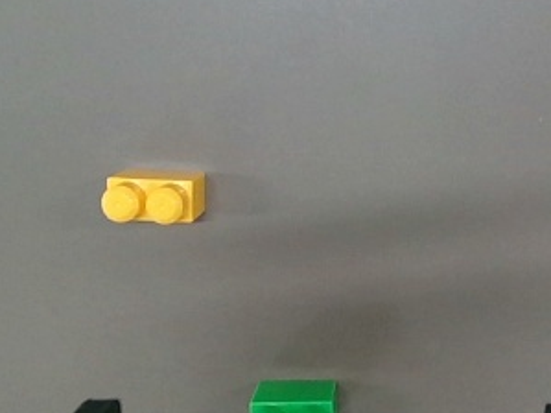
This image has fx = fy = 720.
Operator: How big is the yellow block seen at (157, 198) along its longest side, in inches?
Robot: It measures roughly 2.8 in.
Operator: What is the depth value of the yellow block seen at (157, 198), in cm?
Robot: 50.4 cm.
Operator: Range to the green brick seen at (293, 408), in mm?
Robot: That's 535 mm.
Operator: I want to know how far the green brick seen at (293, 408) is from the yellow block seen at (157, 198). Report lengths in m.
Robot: Roughly 0.187 m in a straight line.
